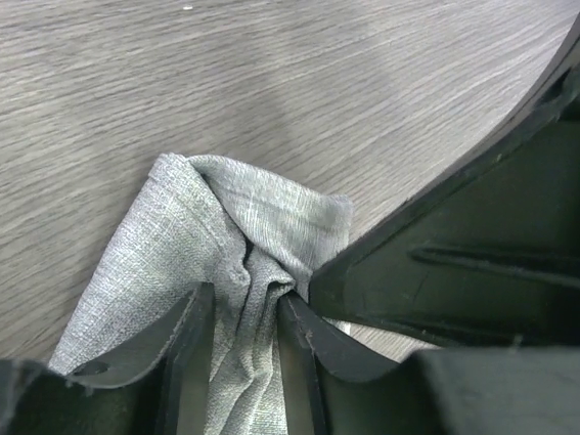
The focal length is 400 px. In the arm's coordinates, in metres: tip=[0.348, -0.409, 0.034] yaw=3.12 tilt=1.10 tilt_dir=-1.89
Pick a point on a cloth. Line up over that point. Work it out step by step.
Cloth: at (219, 220)
Going straight down, the gripper lands at: (244, 296)
Offset right in the picture ≈ -0.009 m
Offset up in the picture ≈ 0.028 m
Picture right, in the arm's axes = (cos(yaw), sin(yaw)) = (cos(3.12), sin(3.12)) = (-1.000, 0.022)
Picture up, in the arm's axes = (-sin(yaw), cos(yaw)) = (-0.022, -1.000)
Move = offset right × picture right + offset up × picture up = -0.009 × (-1.000, 0.022) + 0.028 × (-0.022, -1.000) = (0.008, -0.028) m
New position = tip + move = (0.348, -0.409) + (0.008, -0.028) = (0.356, -0.437) m
Length of the move = √(0.008² + (-0.028)²) = 0.029 m
Lined up already (within 0.02 m)? 0.029 ≥ 0.02, so no
